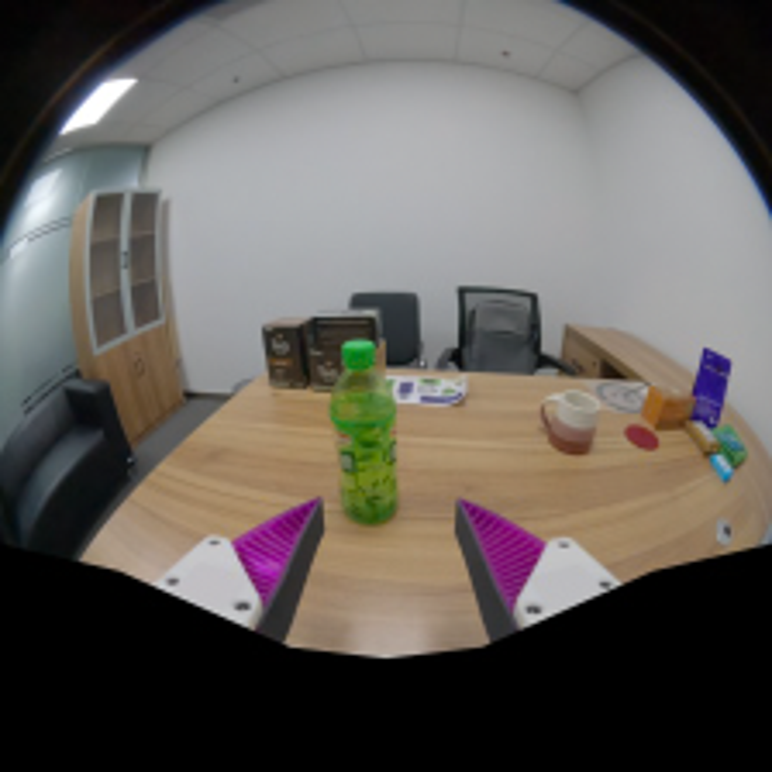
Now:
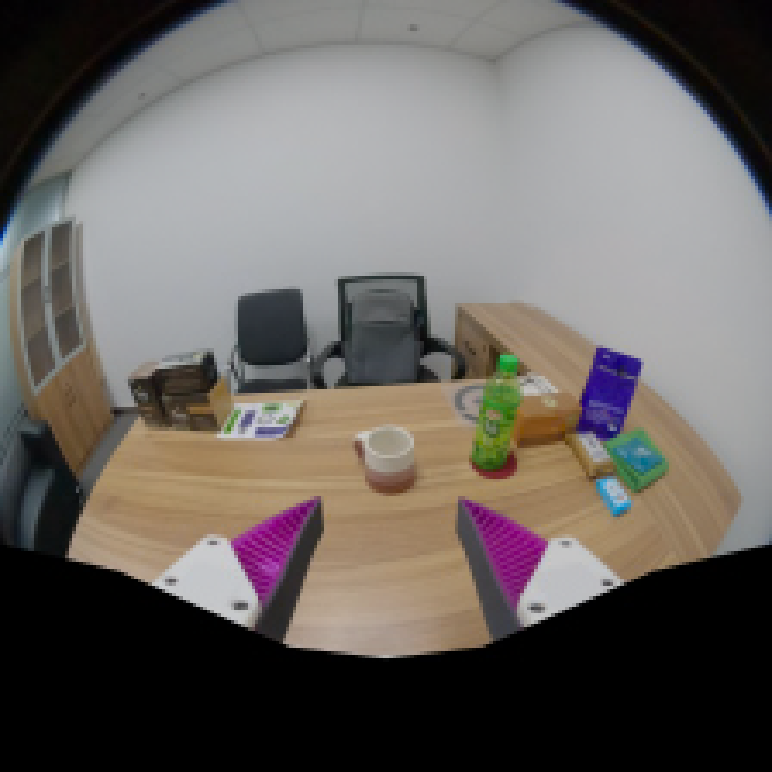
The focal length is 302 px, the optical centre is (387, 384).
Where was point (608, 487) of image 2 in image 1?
[719, 460]
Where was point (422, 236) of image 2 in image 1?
[530, 258]
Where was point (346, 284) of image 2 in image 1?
[466, 293]
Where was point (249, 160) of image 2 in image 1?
[366, 164]
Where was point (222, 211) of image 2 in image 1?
[336, 210]
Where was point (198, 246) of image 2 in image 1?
[308, 240]
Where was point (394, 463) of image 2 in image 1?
[588, 419]
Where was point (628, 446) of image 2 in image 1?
[725, 433]
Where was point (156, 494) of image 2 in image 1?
[297, 447]
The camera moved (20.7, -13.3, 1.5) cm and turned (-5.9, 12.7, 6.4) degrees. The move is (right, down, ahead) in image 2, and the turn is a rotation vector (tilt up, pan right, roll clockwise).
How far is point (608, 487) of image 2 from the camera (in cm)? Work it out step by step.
Same point in image 1: (719, 460)
Lens distortion: too large to triangulate
Depth by eye ≈ 38.9 cm
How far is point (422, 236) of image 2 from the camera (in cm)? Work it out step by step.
Same point in image 1: (530, 258)
Lens distortion: too large to triangulate
Depth by eye ≈ 155.3 cm
